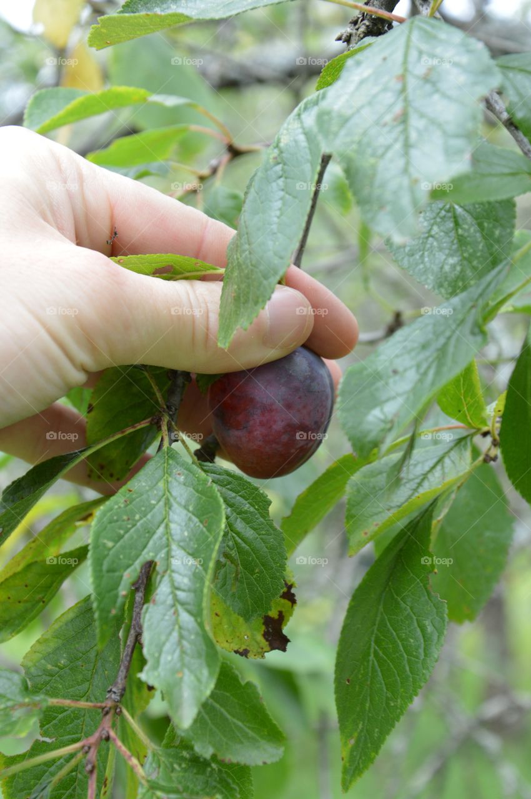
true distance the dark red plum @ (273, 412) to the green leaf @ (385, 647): 7.3cm.
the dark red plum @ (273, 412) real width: 3.9cm.
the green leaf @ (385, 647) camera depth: 29.3cm.
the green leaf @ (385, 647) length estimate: 7.9cm.
